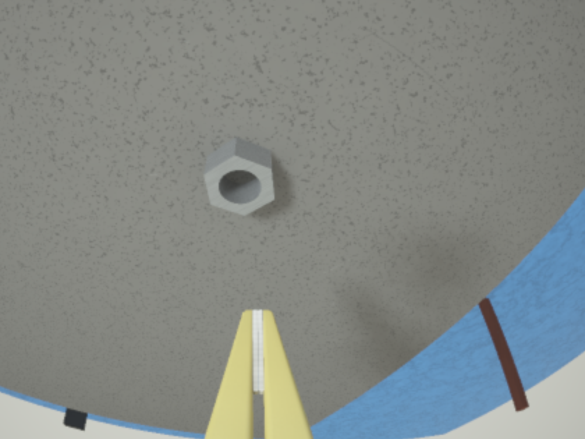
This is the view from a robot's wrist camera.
[request] What is the remaining forward travel for the fingers to reach the nut seen at <240, 191>?
A. 9.9 centimeters
B. 17.2 centimeters
[reply] A. 9.9 centimeters
[request] The nut seen at <240, 191> sits on which side of the fingers, left or right?
A. left
B. right
[reply] A. left
